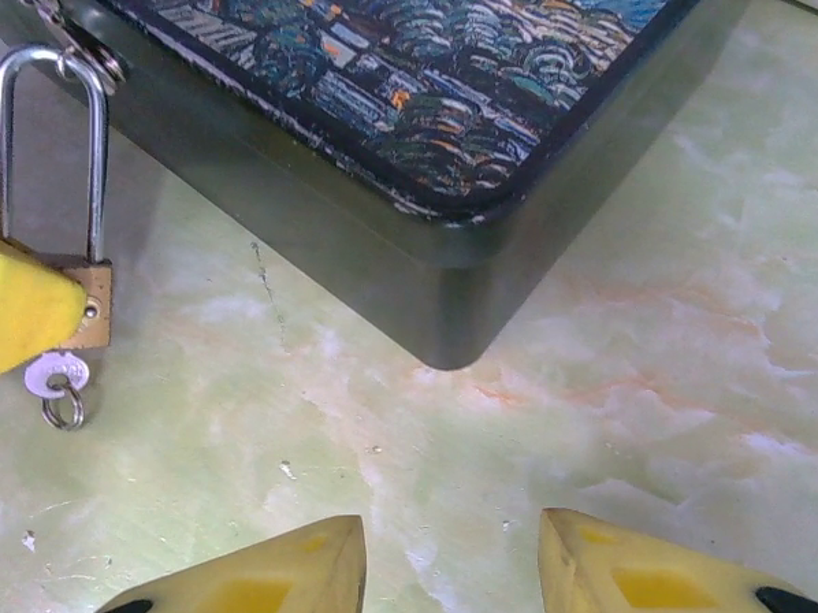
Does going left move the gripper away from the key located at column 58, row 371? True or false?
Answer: false
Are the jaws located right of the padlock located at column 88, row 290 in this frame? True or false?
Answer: true
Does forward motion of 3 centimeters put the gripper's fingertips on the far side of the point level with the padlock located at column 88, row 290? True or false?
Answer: false
